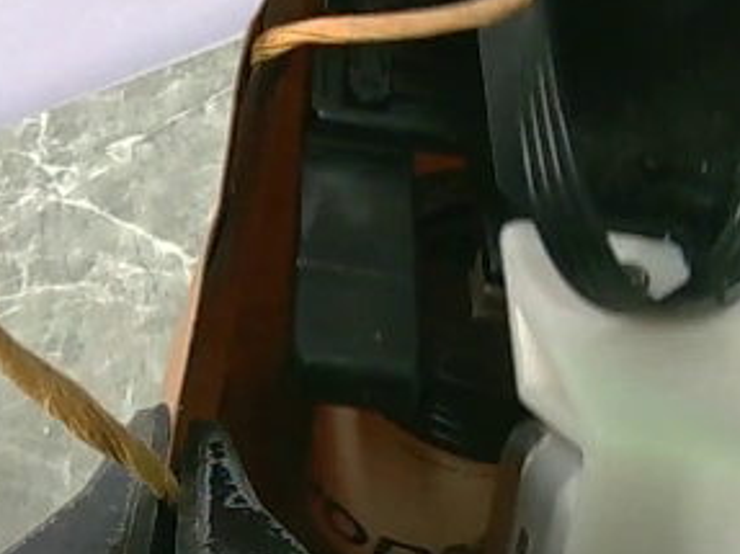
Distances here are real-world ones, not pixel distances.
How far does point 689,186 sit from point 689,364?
1.44 inches

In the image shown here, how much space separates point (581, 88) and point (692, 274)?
31 millimetres

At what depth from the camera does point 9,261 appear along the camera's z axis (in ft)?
2.150

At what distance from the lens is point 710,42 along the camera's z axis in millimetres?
139

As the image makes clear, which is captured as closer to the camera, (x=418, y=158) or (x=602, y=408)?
(x=602, y=408)

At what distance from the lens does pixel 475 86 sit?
18.8cm

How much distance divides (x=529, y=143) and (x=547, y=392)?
0.032 meters

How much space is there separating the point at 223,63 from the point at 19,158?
0.561ft

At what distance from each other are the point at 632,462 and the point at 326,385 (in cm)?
5.7

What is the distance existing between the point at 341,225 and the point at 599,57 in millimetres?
46

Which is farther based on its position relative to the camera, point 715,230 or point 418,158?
point 418,158

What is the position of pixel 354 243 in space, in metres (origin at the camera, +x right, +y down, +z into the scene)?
(-0.003, -0.005, 0.163)

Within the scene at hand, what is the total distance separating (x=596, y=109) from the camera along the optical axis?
151 millimetres

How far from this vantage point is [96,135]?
0.685 meters

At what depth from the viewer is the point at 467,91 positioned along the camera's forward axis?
0.187 metres

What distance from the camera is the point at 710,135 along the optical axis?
14.5 cm

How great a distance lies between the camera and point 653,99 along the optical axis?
14.6 cm

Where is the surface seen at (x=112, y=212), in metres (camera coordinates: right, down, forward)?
(-0.166, -0.042, 0.636)

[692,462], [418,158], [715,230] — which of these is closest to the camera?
[692,462]

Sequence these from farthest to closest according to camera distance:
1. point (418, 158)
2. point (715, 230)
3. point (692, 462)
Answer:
point (418, 158) → point (715, 230) → point (692, 462)

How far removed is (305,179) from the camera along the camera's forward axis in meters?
0.172

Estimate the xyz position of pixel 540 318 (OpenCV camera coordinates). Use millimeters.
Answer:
(20, 5, 125)

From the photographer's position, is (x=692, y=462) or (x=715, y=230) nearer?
(x=692, y=462)
